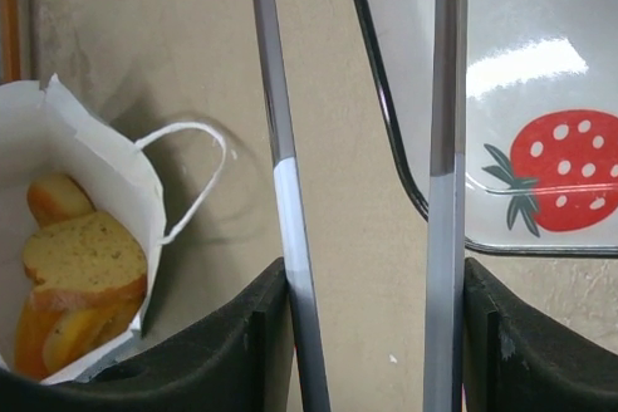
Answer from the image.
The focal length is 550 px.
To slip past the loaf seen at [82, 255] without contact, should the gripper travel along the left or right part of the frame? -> Right.
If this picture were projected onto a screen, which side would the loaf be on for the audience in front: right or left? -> Left.
